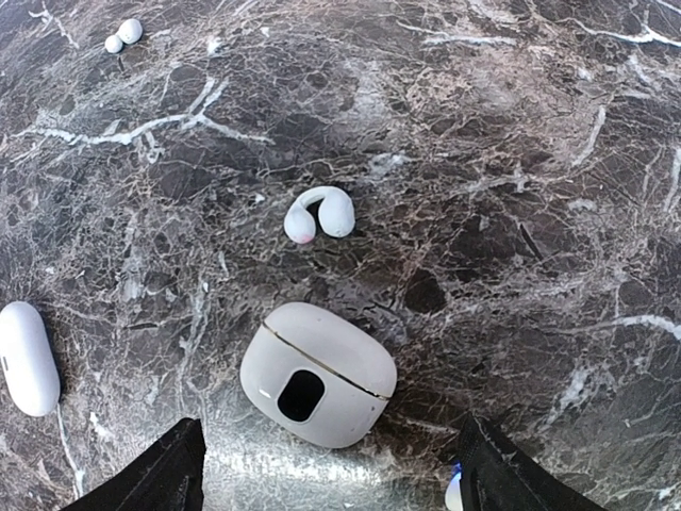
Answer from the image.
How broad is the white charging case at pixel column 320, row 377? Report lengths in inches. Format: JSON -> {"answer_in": 2.0}
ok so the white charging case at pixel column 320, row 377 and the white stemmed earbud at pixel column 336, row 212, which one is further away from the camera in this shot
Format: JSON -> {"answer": "white stemmed earbud"}
